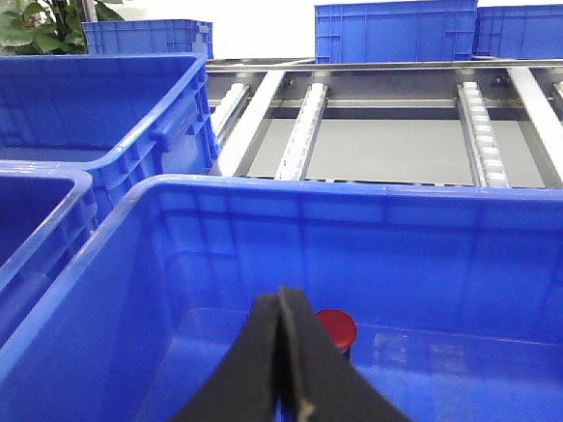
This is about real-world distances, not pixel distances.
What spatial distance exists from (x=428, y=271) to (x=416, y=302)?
0.131 feet

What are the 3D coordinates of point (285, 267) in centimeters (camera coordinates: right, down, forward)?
(0.4, 5.2, 44.4)

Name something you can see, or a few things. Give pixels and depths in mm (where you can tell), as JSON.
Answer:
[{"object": "red button", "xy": [340, 328], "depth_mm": 379}, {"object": "plant", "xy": [32, 11]}]

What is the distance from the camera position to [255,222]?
41.9cm

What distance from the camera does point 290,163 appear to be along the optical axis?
29.46 inches

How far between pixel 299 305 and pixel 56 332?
0.25 m

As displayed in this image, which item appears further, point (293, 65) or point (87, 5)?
point (87, 5)

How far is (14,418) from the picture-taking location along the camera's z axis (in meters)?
0.27

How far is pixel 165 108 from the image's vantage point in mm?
552

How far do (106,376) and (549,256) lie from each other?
354 millimetres

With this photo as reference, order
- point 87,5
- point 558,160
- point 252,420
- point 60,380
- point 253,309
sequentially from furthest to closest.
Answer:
point 87,5, point 558,160, point 60,380, point 253,309, point 252,420

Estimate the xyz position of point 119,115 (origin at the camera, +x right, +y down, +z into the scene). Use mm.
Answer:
(-265, -156, 768)

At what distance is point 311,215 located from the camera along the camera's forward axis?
402 millimetres

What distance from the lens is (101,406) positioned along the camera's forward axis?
0.36 meters

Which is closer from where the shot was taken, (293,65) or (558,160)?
(558,160)

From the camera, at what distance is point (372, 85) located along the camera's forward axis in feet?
3.37

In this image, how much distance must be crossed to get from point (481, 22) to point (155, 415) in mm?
1645

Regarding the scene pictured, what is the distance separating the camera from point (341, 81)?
103.5 centimetres
